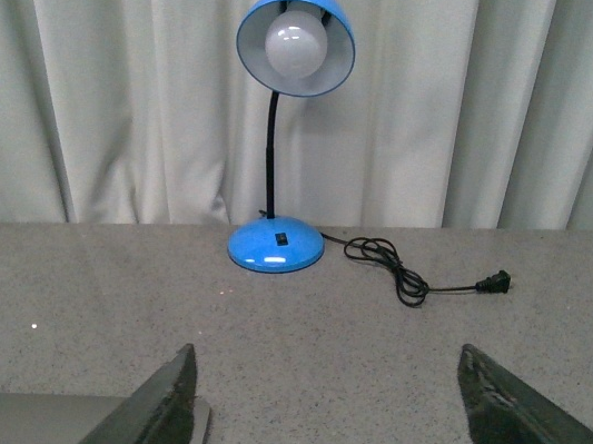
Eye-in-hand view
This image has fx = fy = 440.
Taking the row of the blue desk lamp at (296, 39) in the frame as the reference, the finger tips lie below it.
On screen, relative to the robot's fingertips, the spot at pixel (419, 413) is lower.
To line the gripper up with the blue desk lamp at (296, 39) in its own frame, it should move 3 mm right and 39 mm up.
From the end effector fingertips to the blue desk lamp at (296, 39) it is 375 mm.
